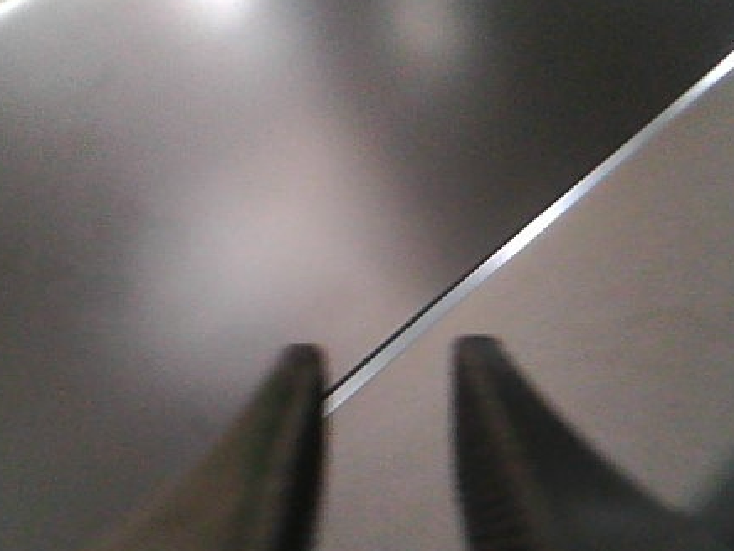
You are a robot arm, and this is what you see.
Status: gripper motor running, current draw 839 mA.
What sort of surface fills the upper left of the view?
A smooth, shiny grey surface
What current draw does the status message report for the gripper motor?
The reported current draw is 839 mA.
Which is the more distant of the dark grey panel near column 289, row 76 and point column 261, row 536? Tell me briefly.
My answer is the dark grey panel near column 289, row 76.
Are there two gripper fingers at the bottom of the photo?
Yes, two dark, blurry gripper fingers reach in from the bottom.
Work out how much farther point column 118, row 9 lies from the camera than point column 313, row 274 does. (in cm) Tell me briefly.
By about 14.9 cm.
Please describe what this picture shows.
Two blurry dark gripper fingers point towards a shiny grey surface with a bright, silvery edge running diagonally beside a plain brownish-grey surface.
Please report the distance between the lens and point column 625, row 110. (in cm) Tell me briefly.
49.0 cm.
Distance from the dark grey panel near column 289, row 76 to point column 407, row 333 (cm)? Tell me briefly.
Straight line: 23.6 cm.
